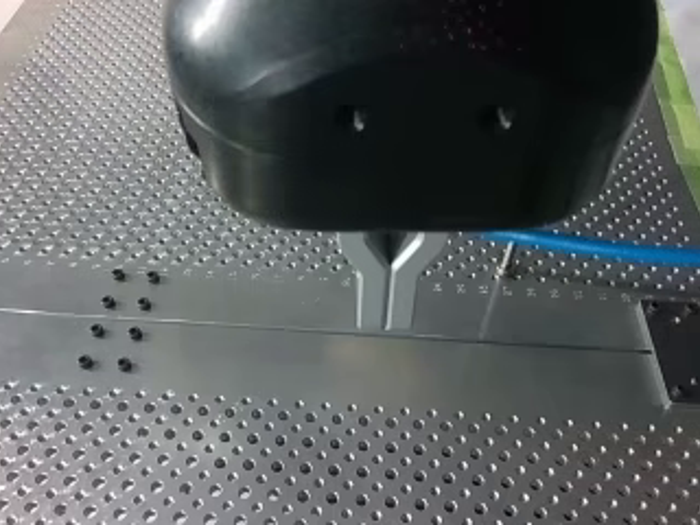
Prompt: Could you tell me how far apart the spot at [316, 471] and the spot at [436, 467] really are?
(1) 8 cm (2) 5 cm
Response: 1

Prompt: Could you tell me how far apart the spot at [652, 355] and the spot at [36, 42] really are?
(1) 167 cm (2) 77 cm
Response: 2

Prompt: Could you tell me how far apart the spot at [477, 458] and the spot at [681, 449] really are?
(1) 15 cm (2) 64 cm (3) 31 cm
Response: 1

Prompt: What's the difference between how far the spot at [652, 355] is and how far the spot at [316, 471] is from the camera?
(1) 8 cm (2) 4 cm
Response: 1

